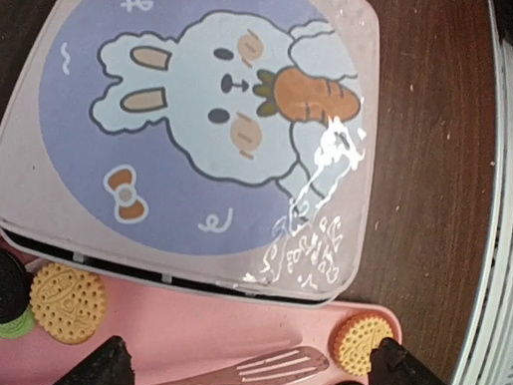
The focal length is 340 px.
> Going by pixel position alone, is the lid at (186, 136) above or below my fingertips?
above
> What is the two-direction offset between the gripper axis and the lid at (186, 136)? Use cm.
left: 2.8 cm / up: 4.7 cm
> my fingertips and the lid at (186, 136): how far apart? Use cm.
9.4 cm
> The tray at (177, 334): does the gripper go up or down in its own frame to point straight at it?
down
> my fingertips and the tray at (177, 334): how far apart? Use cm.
11.7 cm
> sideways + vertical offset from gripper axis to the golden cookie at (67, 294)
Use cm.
left: 10.5 cm / down: 3.8 cm
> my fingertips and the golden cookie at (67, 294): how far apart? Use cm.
12.7 cm
